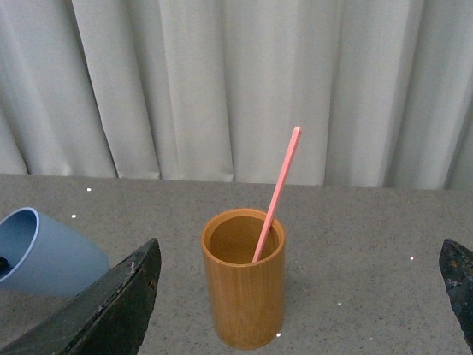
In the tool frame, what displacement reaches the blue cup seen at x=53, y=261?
Left 8.4 inches, down 6.6 inches, forward 6.3 inches.
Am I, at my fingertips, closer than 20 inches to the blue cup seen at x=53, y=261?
Yep.
